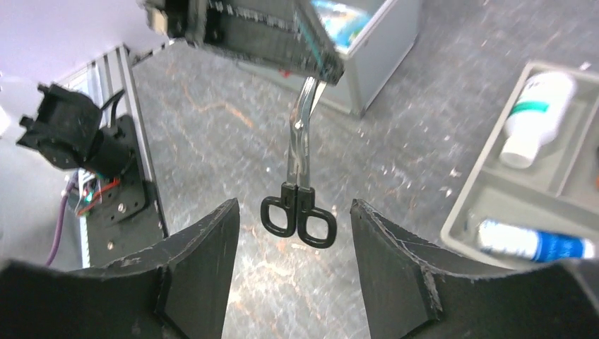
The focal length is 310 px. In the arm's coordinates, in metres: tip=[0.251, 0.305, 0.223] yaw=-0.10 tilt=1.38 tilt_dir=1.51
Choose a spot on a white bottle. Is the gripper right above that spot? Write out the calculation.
White bottle: at (535, 120)
Going straight down, the gripper lands at: (324, 246)
Gap right in the image: about 0.206 m
Gap up in the image: about 0.128 m
Image right, in the arm's axes = (cos(yaw), sin(yaw)) = (cos(-0.10), sin(-0.10)) = (0.995, -0.100)
Image up, in the arm's axes = (-sin(yaw), cos(yaw)) = (0.100, 0.995)
Move = gap right * image right + gap up * image up = 0.206 * (0.995, -0.100) + 0.128 * (0.100, 0.995) = (0.218, 0.107) m
New position = tip + move = (0.251, 0.305) + (0.218, 0.107) = (0.469, 0.412) m
Length of the move = sqrt(0.218^2 + 0.107^2) = 0.243 m
Lined up (within 0.02 m)? 0.243 >= 0.02, so no
